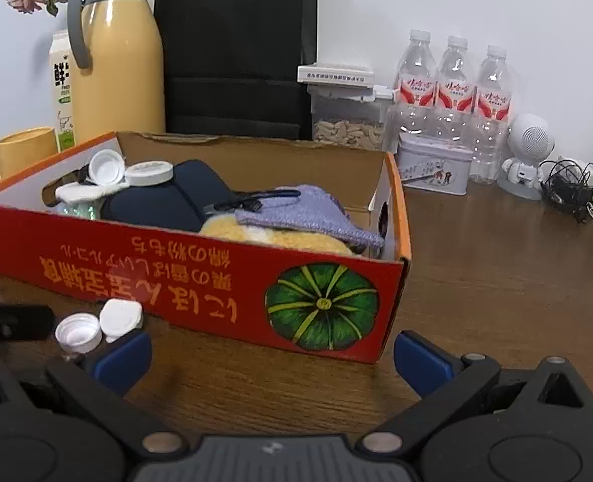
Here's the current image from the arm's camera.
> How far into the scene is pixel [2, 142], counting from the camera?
40.4 centimeters.
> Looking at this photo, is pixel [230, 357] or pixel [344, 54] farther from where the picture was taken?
Pixel [344, 54].
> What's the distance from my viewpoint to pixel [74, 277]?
22.1 centimeters.
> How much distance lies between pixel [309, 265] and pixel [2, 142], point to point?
50.8 centimeters.
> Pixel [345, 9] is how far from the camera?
52.4 centimeters.
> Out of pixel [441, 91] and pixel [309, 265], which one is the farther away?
Pixel [441, 91].
